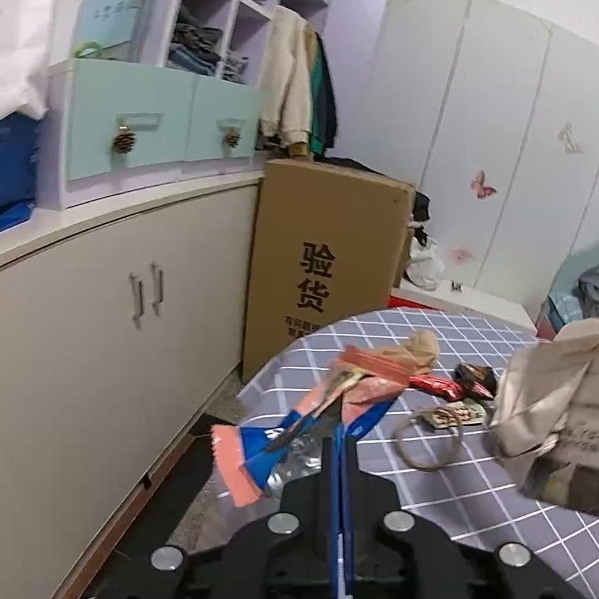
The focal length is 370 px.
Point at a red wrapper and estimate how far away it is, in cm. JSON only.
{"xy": [432, 382], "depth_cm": 36.9}
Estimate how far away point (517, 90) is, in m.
1.187
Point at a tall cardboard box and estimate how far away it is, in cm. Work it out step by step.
Location: (331, 265)
Edges: (249, 267), (393, 286)
Apparent size = √((393 − 249)² + (286 − 267)²) = 145 px
True size ≈ 45.9 cm
Depth = focal length × true size ÷ apparent size = 370 × 45.9 ÷ 145 = 117.1 cm
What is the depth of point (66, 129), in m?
0.428
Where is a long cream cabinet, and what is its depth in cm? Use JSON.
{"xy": [58, 344], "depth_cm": 49.7}
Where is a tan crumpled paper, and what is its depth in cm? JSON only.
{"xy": [420, 346], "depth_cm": 39.1}
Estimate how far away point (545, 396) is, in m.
0.196
